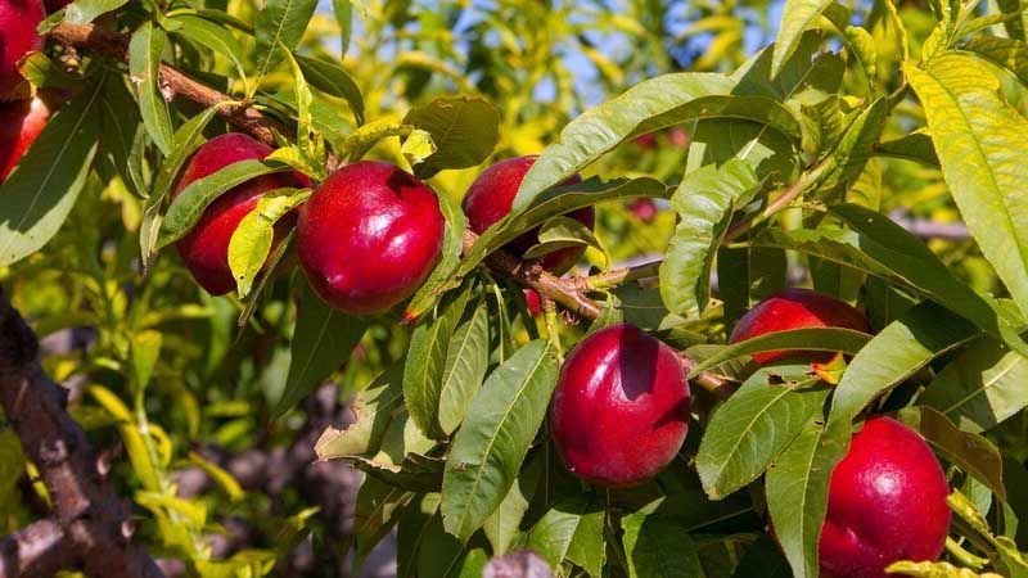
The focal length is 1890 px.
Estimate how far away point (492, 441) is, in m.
0.749
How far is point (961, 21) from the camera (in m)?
0.759
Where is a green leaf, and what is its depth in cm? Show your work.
Position in the image: (646, 118)
Endpoints: (526, 175), (778, 103)
Apparent size = √((778 − 526)² + (175 − 103)²) = 262 px
True size ≈ 10.4 cm
Distance = focal length × true size / apparent size = 1890 × 10.4 / 262 = 75.0 cm
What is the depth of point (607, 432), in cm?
74.5
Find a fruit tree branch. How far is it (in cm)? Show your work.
Position in the image: (270, 126)
Endpoints: (64, 23), (717, 383)
Apparent size = √((717 − 64)² + (383 − 23)²) = 746 px
True size ≈ 33.4 cm
Distance = focal length × true size / apparent size = 1890 × 33.4 / 746 = 84.6 cm
